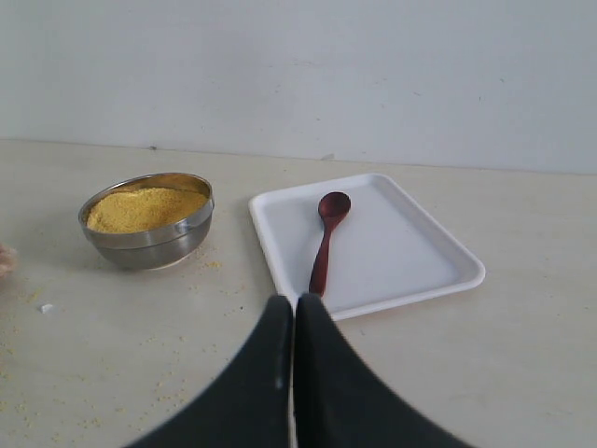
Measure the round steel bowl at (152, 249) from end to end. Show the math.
True span ≈ 12.7 cm
Endpoints: (87, 238), (213, 206)
Apparent span = √((213 - 87)² + (238 - 206)²) = 130 px
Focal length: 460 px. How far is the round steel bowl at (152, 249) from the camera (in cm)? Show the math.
Distance from the camera = focal length · true span / apparent span = 460 · 12.7 / 130 = 44.9 cm
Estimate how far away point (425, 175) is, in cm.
64.7
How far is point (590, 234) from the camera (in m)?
0.487
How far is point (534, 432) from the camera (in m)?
0.302
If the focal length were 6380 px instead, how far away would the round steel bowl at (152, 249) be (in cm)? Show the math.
Distance from the camera = focal length · true span / apparent span = 6380 · 12.7 / 130 = 623.3 cm
